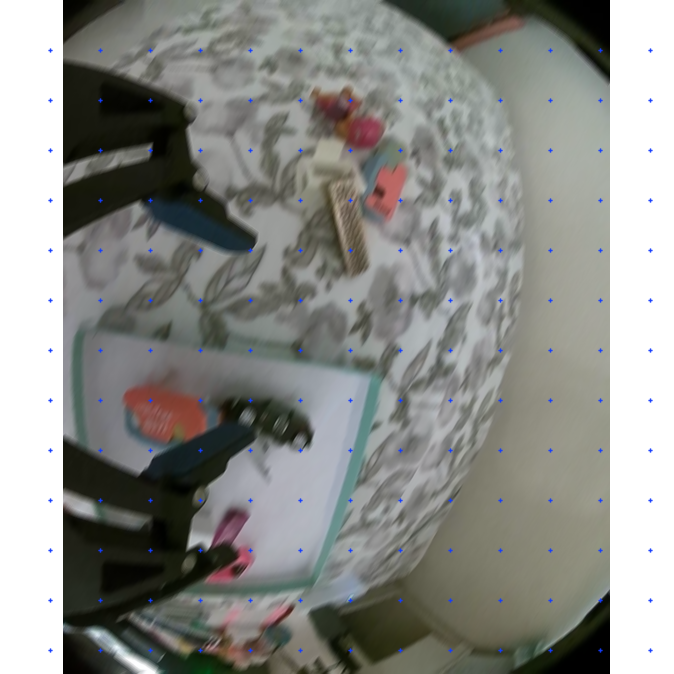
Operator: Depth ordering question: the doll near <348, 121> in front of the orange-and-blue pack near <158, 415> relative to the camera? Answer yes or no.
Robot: No.
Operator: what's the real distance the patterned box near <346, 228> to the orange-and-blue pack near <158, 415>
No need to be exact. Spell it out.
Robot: Eighteen centimetres.
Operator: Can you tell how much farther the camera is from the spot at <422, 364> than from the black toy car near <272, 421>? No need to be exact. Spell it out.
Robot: Nine centimetres.
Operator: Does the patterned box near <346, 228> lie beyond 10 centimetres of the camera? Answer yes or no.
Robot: Yes.
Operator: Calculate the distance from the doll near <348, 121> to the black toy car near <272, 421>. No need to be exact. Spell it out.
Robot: Twenty-seven centimetres.
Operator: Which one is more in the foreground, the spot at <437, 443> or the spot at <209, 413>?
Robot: The spot at <209, 413>.
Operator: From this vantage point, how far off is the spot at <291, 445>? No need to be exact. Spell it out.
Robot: Eighteen centimetres.
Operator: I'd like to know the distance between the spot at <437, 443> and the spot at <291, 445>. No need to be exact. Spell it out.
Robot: Twenty-two centimetres.
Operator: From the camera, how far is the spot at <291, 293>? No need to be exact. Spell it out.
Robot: Twenty centimetres.
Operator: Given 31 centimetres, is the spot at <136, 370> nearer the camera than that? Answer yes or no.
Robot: Yes.
